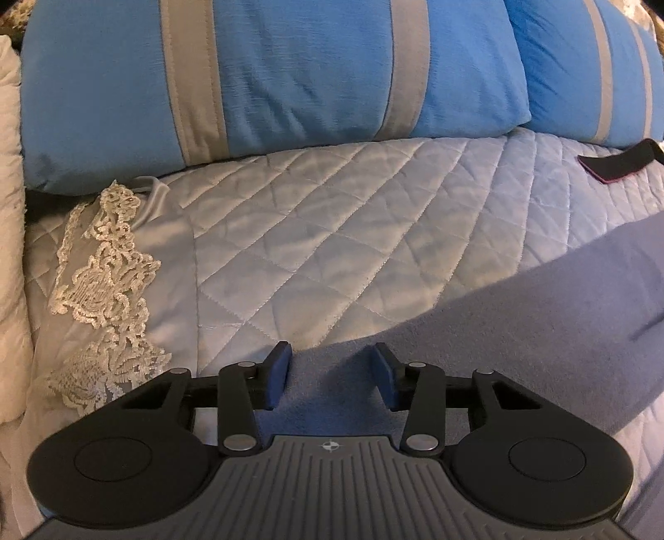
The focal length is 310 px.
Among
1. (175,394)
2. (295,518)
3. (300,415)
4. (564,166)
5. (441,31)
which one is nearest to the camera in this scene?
(295,518)

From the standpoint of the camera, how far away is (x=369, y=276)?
0.640 ft

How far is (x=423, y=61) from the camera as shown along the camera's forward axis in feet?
0.793

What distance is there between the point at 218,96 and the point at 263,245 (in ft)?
0.452

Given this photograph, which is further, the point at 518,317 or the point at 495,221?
the point at 495,221

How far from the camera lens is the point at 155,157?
230 mm

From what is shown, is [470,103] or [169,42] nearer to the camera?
[169,42]

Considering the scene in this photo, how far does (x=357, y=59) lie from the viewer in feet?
0.745

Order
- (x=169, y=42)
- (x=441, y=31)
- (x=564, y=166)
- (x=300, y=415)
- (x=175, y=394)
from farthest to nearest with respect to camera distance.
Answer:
(x=564, y=166)
(x=441, y=31)
(x=169, y=42)
(x=300, y=415)
(x=175, y=394)

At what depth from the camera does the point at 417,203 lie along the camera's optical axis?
0.792ft

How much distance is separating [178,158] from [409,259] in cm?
22.0

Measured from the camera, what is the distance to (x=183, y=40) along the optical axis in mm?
172

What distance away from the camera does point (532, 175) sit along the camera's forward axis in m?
0.265

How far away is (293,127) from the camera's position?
10.33 inches

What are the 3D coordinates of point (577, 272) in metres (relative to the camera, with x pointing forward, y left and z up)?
(0.186, -0.195, 0.006)

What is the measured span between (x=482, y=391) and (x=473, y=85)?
1.087ft

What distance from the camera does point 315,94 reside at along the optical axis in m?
0.241

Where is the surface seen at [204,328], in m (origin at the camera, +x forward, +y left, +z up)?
(0.169, 0.073, -0.028)

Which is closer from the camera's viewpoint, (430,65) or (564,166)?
(430,65)

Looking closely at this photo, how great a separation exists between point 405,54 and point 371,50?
37 mm

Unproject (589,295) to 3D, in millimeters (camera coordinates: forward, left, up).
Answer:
(172, -196, -11)

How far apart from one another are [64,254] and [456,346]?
297mm

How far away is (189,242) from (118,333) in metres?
0.087
